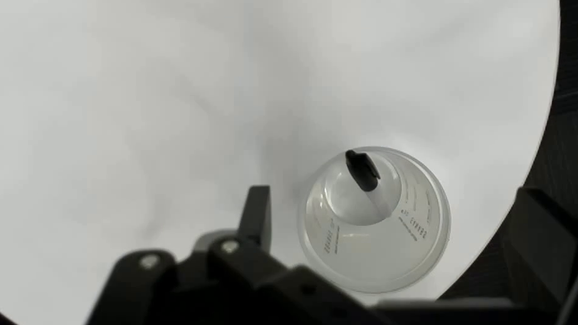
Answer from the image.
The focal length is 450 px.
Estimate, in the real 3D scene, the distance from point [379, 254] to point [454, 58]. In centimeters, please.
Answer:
17.2 centimeters
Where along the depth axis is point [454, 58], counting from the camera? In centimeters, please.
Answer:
36.3 centimeters
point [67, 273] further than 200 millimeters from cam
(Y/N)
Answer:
Y
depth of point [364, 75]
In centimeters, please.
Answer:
37.0 centimeters
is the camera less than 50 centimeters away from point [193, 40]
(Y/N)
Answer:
Y
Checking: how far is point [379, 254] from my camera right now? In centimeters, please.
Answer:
33.2 centimeters
